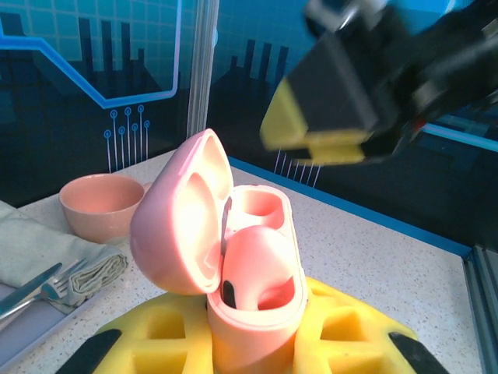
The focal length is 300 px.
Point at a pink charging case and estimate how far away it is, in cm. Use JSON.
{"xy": [175, 230], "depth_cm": 5.9}
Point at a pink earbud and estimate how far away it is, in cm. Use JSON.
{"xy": [260, 256], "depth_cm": 6.9}
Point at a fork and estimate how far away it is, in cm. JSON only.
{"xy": [54, 290], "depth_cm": 34.6}
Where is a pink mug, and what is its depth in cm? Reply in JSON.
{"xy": [99, 202], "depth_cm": 49.0}
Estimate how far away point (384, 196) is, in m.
0.694
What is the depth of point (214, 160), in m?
0.087
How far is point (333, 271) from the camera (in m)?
0.494
